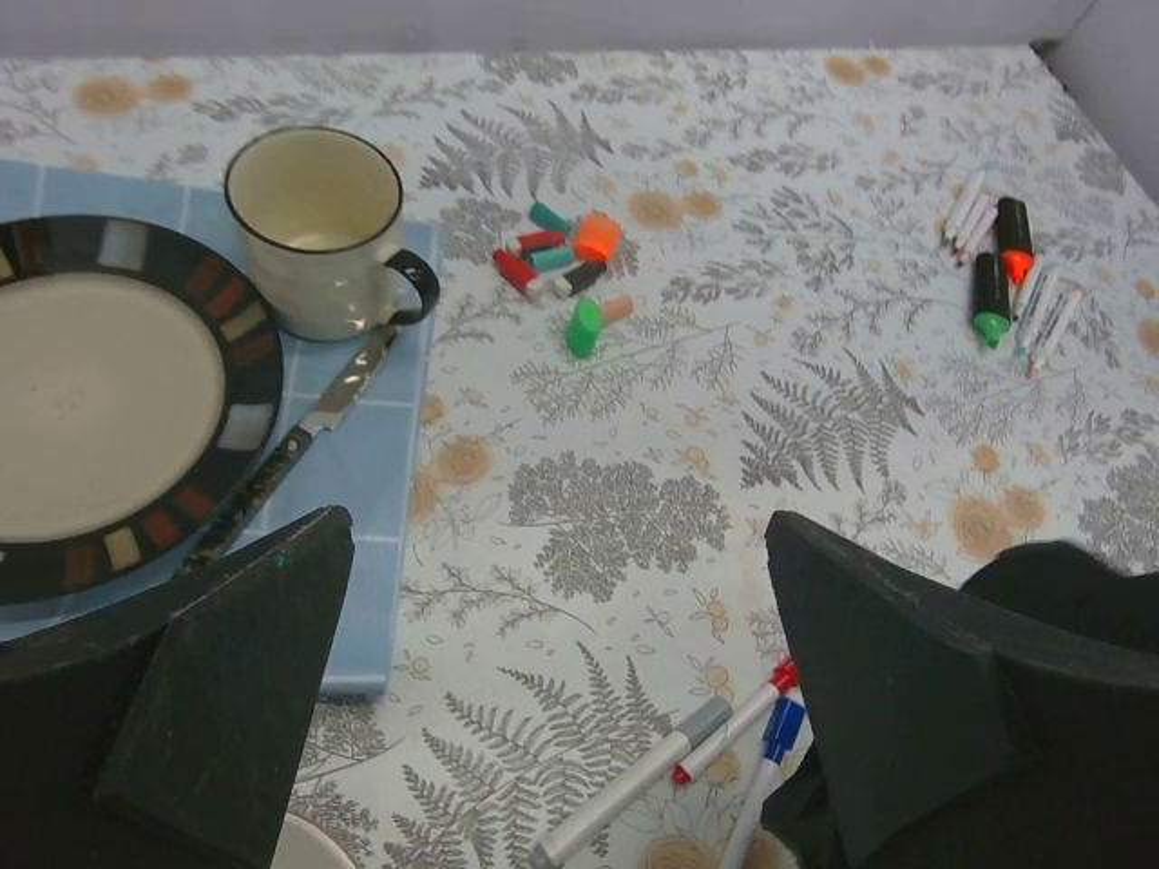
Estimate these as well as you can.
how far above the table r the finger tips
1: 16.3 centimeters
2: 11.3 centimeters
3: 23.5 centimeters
3
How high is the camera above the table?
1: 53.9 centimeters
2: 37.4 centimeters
2
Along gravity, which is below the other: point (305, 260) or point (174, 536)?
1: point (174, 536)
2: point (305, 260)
1
